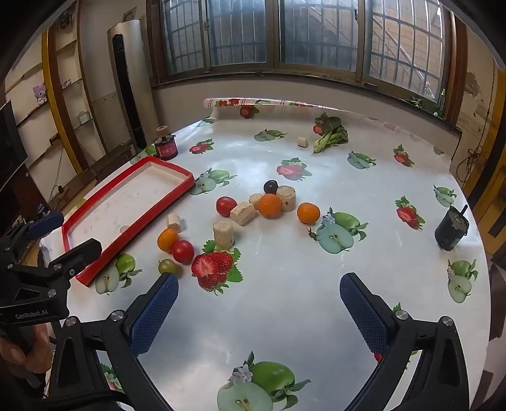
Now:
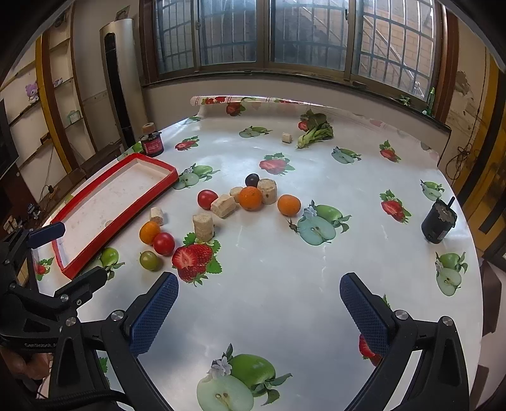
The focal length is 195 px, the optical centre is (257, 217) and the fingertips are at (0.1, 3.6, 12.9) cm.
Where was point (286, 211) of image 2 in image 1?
[305, 219]
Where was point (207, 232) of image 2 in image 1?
[227, 240]
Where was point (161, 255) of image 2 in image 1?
[180, 263]
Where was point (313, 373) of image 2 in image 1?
[329, 378]
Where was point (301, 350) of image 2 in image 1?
[319, 356]
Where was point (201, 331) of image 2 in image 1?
[221, 339]
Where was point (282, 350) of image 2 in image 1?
[301, 356]
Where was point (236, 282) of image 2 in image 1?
[256, 290]
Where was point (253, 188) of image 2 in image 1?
[272, 196]
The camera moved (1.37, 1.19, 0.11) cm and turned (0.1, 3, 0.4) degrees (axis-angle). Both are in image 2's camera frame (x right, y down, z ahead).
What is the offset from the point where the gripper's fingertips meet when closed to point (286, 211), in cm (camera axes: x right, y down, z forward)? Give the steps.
In image 1: (305, 219)
Lens distortion: small
With the camera's turn undone = (305, 219) rotated by (-0.1, -3, -0.4) degrees = (294, 219)
Parallax in x = 294 - 286 = 8 px, too small to triangulate
Depth ≈ 29.1 cm
Right of the camera = (x - centre x) · depth / focal length = (286 - 257) · 29.1 / 195 = 4.3 cm
Down from the camera = (y - centre y) · depth / focal length = (211 - 217) · 29.1 / 195 = -0.9 cm
From the fingertips = (right, down, depth) - fingertips = (4.3, -0.9, 29.1) - (0.1, 3.6, 12.9) = (4.2, -4.5, 16.2) cm
Would closing now pinch that exact spot? no
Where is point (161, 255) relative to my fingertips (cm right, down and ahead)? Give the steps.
In image 1: (180, 263)
Lens distortion: too large to triangulate
Depth ≈ 25.3 cm
Right of the camera ≈ -13.9 cm
Down from the camera ≈ 5.5 cm
From the fingertips = (right, down, depth) - fingertips = (-13.9, 5.5, 25.3) - (0.1, 3.6, 12.9) = (-14.0, 1.9, 12.4) cm
Would closing now pinch that exact spot? no
